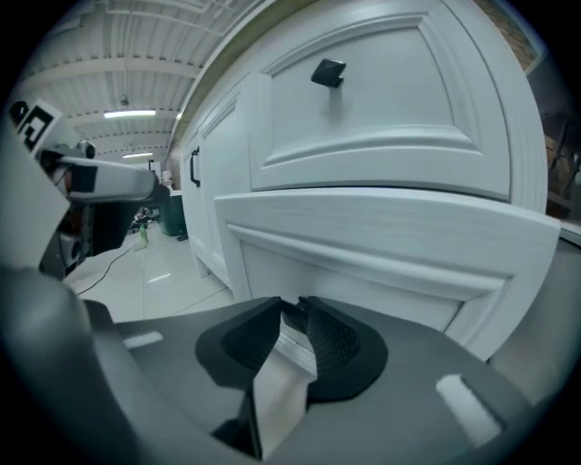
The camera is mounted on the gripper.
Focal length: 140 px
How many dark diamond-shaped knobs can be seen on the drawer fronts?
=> There is one dark diamond-shaped knob.
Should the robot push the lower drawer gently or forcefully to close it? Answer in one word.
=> Gently
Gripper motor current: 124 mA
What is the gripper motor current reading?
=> The gripper motor current is 124 mA.
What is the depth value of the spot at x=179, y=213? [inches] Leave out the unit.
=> 57.9
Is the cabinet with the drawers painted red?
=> No, it's white.
